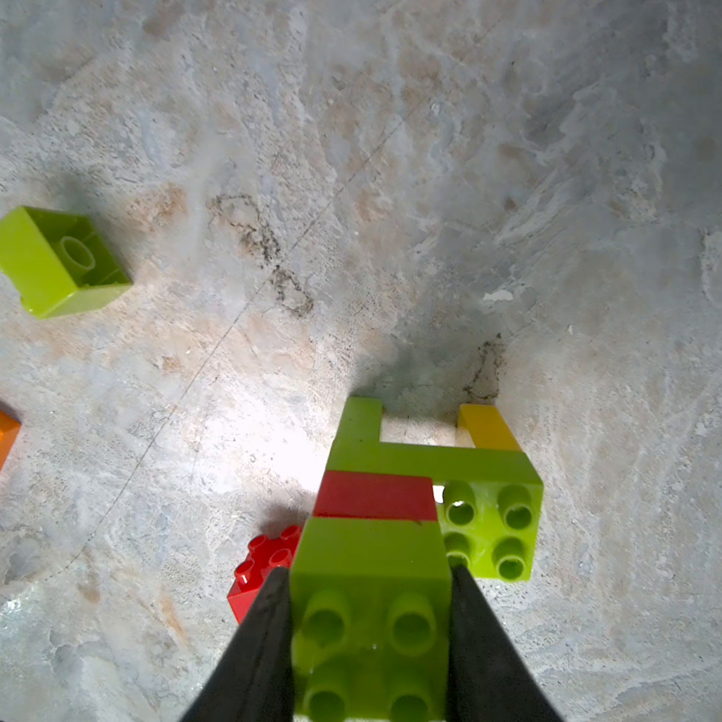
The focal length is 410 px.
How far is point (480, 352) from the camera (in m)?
0.171
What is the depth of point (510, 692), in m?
0.061
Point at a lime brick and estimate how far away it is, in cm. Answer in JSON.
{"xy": [48, 249], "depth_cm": 13.8}
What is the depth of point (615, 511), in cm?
18.5
